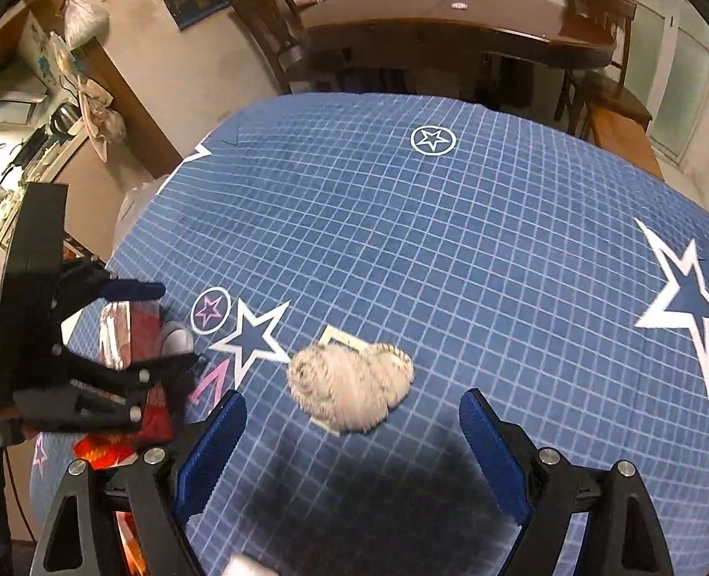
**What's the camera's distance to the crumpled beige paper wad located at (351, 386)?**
Depth: 0.173 metres.

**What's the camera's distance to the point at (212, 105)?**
Depth: 1.413 metres.

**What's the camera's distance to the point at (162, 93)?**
Depth: 1.096 metres.

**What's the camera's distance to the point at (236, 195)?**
Depth: 0.328 metres.

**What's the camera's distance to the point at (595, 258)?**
Depth: 0.192 metres.

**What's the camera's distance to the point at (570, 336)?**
Depth: 0.172 metres.

